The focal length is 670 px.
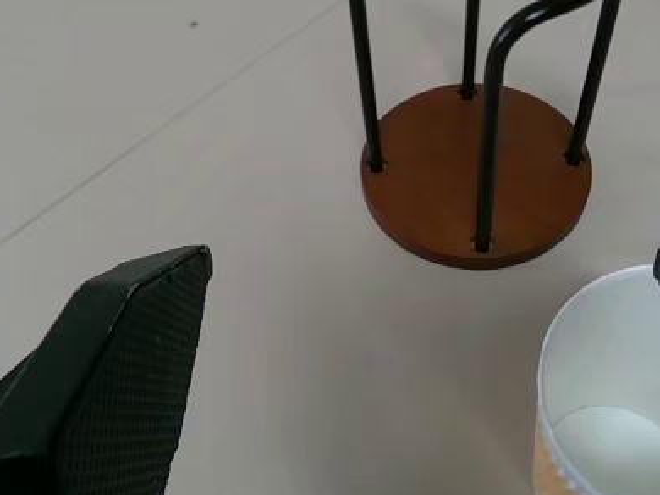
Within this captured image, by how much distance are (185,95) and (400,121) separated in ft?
0.411

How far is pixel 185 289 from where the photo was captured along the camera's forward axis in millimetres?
95

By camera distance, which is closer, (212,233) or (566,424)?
(566,424)

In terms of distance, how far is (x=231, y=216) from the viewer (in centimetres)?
32.2

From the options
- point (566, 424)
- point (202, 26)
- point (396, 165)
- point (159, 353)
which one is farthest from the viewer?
point (202, 26)

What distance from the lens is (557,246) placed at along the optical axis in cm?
28.7

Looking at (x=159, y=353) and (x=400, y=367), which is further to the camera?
(x=400, y=367)

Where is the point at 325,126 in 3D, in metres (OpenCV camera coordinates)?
(-0.002, -0.063, 0.344)

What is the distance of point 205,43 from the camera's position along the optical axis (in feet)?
1.295

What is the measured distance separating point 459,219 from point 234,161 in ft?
0.395

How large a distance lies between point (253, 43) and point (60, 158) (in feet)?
0.411

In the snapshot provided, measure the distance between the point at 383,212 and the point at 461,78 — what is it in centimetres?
9.8

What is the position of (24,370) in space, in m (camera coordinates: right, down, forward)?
(-0.030, 0.012, 0.068)

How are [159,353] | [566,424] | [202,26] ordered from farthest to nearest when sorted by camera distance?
[202,26], [566,424], [159,353]

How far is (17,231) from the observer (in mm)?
338

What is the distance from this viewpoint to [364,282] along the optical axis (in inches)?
11.46

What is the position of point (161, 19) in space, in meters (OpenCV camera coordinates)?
(-0.104, -0.142, 0.413)

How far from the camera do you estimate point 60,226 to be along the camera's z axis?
336 mm

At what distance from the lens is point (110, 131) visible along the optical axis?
366mm

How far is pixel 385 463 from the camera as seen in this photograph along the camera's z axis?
0.245 m

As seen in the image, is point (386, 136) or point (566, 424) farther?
point (386, 136)

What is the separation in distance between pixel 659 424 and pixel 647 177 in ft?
0.411

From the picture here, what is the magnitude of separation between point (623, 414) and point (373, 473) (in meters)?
0.090
